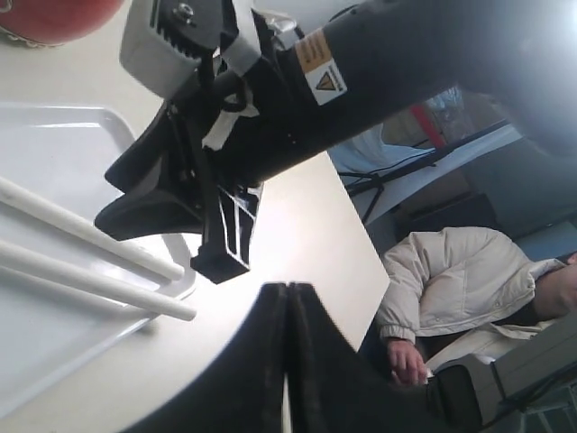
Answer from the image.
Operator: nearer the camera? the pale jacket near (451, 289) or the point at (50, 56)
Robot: the point at (50, 56)
